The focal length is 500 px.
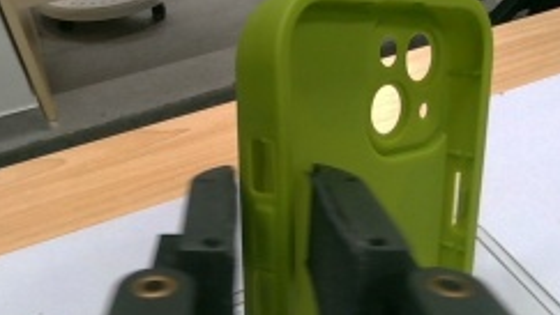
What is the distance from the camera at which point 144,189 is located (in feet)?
0.983

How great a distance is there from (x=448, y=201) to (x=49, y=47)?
1.745 m

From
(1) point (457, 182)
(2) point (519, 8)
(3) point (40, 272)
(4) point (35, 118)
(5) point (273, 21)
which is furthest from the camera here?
(2) point (519, 8)

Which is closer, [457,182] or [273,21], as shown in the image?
[273,21]

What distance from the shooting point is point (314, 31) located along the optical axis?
109 millimetres

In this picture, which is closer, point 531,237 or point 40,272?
point 40,272

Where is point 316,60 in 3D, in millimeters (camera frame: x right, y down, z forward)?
(8, -21, 111)

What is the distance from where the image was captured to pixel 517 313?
0.727ft

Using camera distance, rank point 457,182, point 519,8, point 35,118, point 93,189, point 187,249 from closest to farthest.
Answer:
1. point 187,249
2. point 457,182
3. point 93,189
4. point 35,118
5. point 519,8

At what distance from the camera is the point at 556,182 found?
10.99 inches

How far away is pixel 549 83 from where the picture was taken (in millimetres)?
345

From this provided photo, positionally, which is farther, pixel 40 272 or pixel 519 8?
pixel 519 8

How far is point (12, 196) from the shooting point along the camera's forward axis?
295 mm

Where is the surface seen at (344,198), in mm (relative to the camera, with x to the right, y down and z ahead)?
(11, 7, 90)

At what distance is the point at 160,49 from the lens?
5.274ft

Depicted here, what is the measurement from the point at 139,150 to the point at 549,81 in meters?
0.273

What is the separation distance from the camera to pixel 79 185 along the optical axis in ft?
0.994

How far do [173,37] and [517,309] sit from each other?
157.3cm

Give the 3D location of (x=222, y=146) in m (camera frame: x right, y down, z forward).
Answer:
(-0.039, -0.008, 0.331)

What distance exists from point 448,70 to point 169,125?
0.244 metres

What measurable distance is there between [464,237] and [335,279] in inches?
3.39

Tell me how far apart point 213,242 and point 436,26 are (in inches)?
3.40

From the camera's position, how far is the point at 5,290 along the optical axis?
0.730 feet
